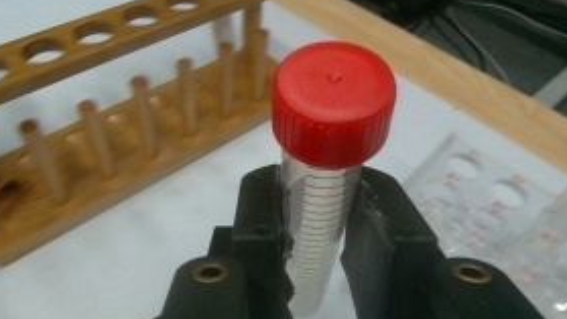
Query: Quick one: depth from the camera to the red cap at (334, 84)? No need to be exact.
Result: 6 cm
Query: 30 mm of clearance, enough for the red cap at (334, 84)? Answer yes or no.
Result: Yes
